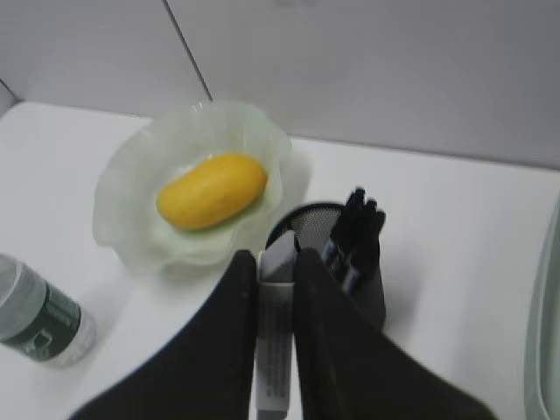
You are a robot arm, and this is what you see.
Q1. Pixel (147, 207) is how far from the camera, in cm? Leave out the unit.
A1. 48.9

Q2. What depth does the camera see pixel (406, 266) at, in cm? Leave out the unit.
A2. 37.0

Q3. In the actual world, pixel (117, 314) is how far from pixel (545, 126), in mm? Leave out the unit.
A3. 429

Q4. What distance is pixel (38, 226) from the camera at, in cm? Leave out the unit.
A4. 53.0

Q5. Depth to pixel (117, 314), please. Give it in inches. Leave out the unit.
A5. 16.7

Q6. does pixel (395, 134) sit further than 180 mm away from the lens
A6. Yes

